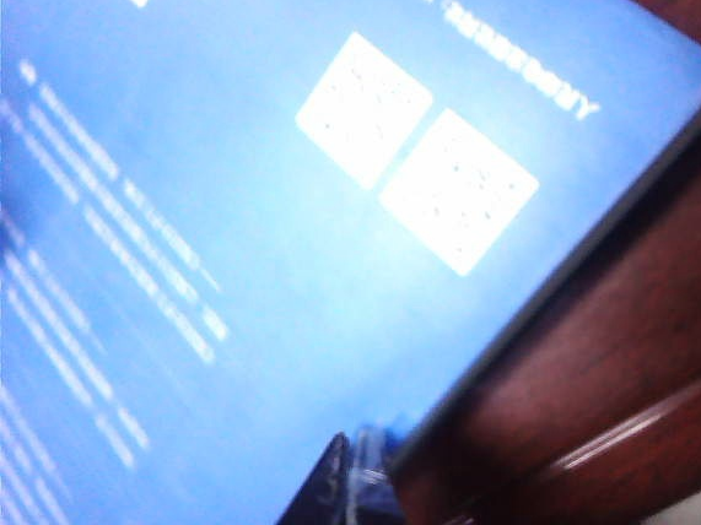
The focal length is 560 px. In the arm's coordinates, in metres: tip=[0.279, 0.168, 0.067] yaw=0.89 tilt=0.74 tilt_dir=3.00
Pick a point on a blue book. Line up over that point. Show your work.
Blue book: pixel (309, 166)
Going straight down, the gripper lands at: (393, 420)
Error right in the picture: about -0.020 m
Error up in the picture: about 0.051 m
Picture right, in the arm's axes = (cos(yaw), sin(yaw)) = (cos(0.89), sin(0.89)) = (0.629, 0.777)
Picture up, in the arm's axes = (-sin(yaw), cos(yaw)) = (-0.777, 0.629)
Move = error right * picture right + error up * picture up = -0.020 * (0.629, 0.777) + 0.051 * (-0.777, 0.629) = (-0.052, 0.017) m
Goal = tip + move = (0.279, 0.168) + (-0.052, 0.017) = (0.227, 0.185) m
Distance to move = sqrt((-0.052)^2 + 0.017^2) = 0.055 m
Lined up already (within 0.02 m)? 0.055 >= 0.02, so no
